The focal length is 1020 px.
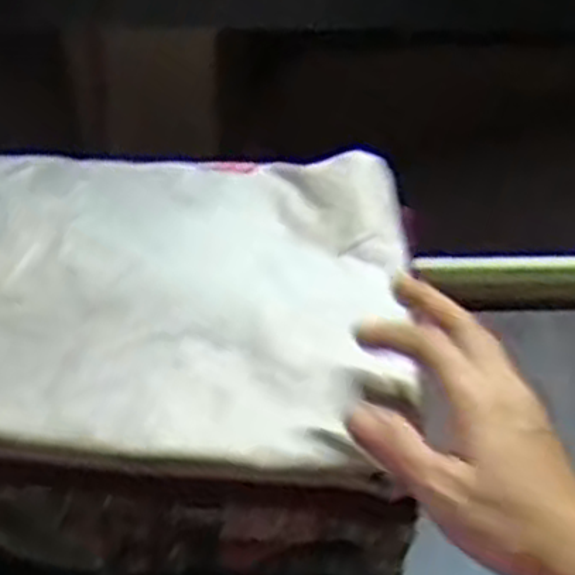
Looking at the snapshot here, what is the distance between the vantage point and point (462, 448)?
0.44m

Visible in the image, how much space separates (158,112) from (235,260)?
0.954ft

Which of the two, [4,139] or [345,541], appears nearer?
[345,541]

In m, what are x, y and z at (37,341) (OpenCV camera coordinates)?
(-0.130, 0.028, 0.529)

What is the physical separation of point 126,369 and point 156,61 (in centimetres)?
34.8

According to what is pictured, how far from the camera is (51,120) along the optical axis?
2.832 ft

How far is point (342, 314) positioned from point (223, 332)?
7.5 cm

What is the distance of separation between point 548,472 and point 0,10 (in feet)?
1.80

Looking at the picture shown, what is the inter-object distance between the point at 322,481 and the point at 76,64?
0.45 m

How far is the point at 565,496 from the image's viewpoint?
431 mm

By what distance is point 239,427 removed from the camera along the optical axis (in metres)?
0.51

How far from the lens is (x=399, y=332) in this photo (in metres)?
0.48

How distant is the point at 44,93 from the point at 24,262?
32.7 cm

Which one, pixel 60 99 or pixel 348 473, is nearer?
pixel 348 473

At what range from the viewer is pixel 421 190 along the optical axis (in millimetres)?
946

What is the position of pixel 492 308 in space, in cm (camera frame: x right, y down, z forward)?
(16.6, 1.7, 83.2)

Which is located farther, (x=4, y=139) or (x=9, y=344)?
(x=4, y=139)

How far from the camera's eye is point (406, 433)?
453mm

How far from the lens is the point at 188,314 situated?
21.61 inches

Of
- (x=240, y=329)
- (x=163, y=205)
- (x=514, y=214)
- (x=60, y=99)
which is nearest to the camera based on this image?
(x=240, y=329)

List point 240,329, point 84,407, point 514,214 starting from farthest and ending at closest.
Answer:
point 514,214, point 240,329, point 84,407

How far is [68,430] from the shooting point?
0.50 m

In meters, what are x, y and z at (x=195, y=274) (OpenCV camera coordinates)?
(-0.052, -0.007, 0.571)
